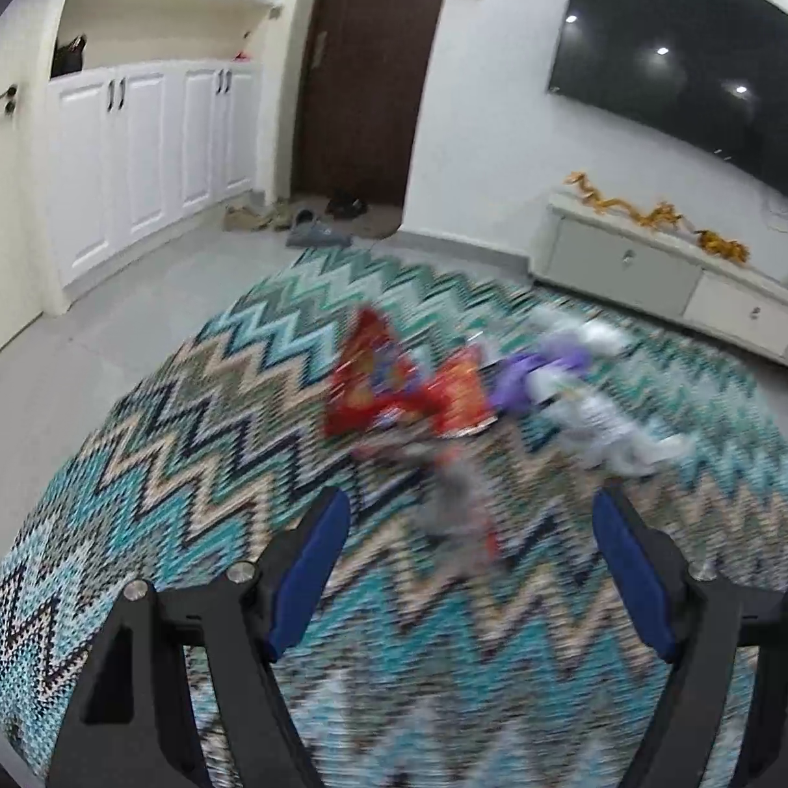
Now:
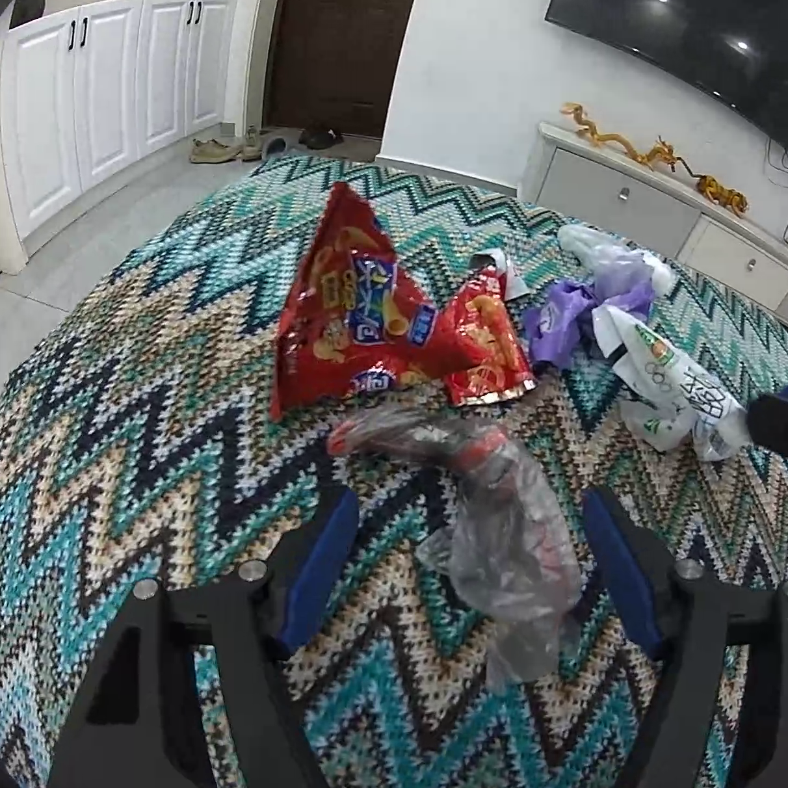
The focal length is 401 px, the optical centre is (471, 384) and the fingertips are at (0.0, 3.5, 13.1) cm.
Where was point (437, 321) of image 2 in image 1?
[429, 383]
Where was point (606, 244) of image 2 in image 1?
[565, 320]
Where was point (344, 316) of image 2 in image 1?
[368, 379]
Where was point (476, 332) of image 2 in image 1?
[454, 389]
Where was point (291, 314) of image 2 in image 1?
[334, 376]
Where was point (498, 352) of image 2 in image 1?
[468, 401]
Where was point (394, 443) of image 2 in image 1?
[399, 452]
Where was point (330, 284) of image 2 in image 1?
[359, 359]
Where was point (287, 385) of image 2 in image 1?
[332, 419]
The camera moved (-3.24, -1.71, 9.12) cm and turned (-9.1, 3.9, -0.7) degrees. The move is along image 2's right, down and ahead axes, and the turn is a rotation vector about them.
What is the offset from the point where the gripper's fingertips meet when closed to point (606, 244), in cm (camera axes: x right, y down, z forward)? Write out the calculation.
Match in image 1: (565, 320)
Lens distortion: too large to triangulate
Depth by eye: about 26.4 cm
Right of the camera: about 9.7 cm
Down from the camera: about -10.1 cm
From the fingertips = (right, down, depth) - fingertips = (9.7, -10.1, 26.4) - (0.0, 3.5, 13.1) = (9.7, -13.6, 13.3) cm
Would closing now pinch that exact spot? no
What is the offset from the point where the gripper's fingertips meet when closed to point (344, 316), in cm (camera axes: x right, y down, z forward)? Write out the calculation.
Match in image 1: (368, 379)
Lens distortion: small
With the camera's turn undone = (368, 379) rotated by (9.1, -3.9, 0.7) degrees = (337, 312)
Disparity in x = 337 - 344 = -7 px, too small to triangulate
Depth by eye: about 14.5 cm
Right of the camera: about -4.8 cm
Down from the camera: about -2.6 cm
From the fingertips = (right, down, depth) - fingertips = (-4.8, -2.6, 14.5) - (0.0, 3.5, 13.1) = (-4.8, -6.1, 1.4) cm
Would closing now pinch that exact spot? no
